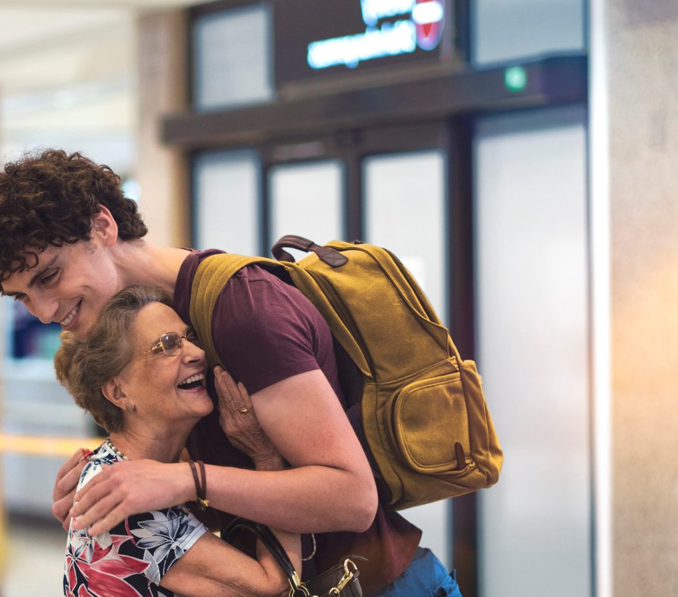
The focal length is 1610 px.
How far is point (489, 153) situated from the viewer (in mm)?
7009

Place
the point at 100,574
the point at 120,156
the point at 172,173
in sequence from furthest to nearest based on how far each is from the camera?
the point at 120,156 → the point at 172,173 → the point at 100,574

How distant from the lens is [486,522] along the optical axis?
7052mm

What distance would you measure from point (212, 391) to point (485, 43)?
4.76 meters

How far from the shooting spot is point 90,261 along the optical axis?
2.40 meters

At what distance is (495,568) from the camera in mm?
7009

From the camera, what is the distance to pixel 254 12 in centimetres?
828

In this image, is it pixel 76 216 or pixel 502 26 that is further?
pixel 502 26

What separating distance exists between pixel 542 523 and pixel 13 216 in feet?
15.6

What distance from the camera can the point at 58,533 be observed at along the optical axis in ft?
45.8

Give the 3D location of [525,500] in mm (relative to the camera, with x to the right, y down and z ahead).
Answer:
(796, 860, 6846)

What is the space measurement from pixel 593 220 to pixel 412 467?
418cm

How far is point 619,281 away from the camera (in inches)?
220

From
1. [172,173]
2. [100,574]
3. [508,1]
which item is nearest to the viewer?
[100,574]

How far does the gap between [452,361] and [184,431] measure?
0.44 metres

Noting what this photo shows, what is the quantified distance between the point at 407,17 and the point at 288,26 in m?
0.90

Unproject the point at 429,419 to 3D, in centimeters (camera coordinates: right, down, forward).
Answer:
(14, 19, 247)

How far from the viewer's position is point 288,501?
7.38 ft

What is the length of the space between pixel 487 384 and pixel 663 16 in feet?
7.03

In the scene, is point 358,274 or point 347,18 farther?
point 347,18

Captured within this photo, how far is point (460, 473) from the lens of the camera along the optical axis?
98.0 inches

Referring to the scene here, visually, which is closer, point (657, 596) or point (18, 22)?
point (657, 596)

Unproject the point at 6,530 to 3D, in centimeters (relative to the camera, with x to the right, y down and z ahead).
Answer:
(-281, 196, 1358)
